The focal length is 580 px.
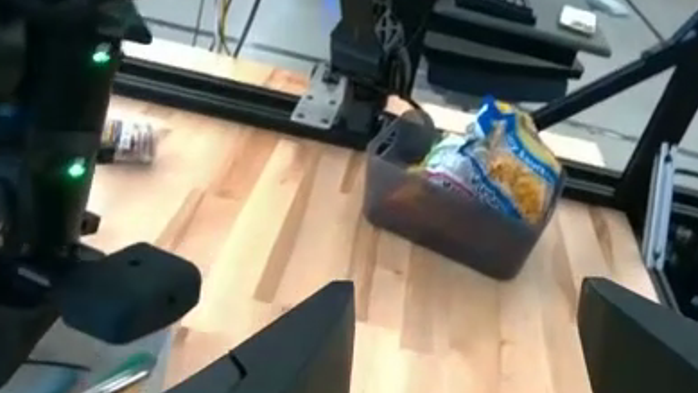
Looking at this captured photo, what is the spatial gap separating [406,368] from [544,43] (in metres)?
0.86

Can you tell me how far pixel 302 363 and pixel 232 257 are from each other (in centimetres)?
48.6

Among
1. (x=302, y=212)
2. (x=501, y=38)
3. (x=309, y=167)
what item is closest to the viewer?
(x=302, y=212)

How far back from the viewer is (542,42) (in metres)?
1.12

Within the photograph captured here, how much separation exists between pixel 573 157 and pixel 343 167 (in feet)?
1.19

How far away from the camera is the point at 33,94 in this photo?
280 mm

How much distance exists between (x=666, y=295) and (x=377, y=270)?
32.4cm

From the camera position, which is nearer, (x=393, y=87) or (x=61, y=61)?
(x=61, y=61)

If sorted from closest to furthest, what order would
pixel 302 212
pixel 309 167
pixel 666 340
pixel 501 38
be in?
pixel 666 340 < pixel 302 212 < pixel 309 167 < pixel 501 38

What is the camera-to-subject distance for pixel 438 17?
113.3cm

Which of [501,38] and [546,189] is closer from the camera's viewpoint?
[546,189]

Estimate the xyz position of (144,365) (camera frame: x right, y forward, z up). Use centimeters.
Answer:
(-13.9, 41.6, -11.6)

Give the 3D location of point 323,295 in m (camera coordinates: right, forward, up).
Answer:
(-0.004, 0.099, -0.017)

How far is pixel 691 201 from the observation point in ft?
2.43

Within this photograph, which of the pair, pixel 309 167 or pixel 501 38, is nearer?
pixel 309 167

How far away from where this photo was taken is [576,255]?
63.3 centimetres

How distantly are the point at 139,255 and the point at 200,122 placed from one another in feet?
1.44

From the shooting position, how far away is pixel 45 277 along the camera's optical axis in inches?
11.83

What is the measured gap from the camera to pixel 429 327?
51.3 centimetres

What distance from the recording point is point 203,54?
2.870ft

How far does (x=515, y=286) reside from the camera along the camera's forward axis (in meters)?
0.58

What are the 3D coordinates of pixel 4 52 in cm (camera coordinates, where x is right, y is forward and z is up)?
(-13.8, 25.0, 5.8)

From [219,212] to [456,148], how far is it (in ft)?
0.80
